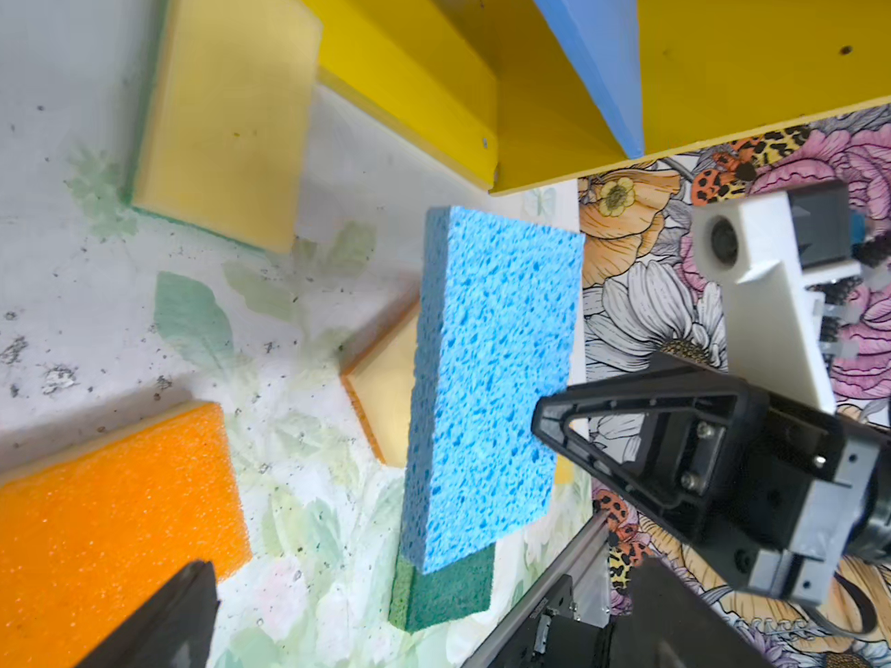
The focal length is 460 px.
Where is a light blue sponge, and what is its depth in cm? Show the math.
Location: (489, 386)
Opposite edges: (479, 552), (506, 218)
Apparent span = √((506 - 479)² + (552 - 218)²) = 335 px
Physical span ≈ 12.0 cm
Depth = focal length × physical span / apparent span = 460 × 12.0 / 335 = 16.5 cm
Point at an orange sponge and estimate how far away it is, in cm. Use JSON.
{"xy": [13, 549], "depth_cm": 14.1}
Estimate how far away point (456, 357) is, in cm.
15.8
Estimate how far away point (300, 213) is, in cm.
26.6
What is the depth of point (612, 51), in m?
0.306
